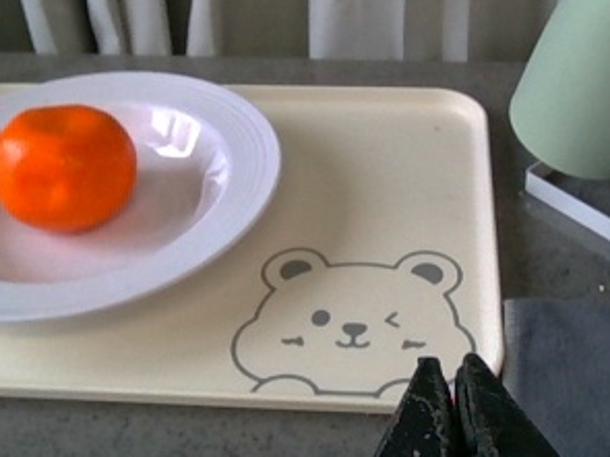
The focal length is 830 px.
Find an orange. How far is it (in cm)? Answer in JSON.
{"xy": [61, 160], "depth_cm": 42.0}
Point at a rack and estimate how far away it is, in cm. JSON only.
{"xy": [598, 205], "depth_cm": 48.5}
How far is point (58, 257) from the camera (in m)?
0.448
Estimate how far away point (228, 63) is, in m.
0.634
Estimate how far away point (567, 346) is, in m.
0.370
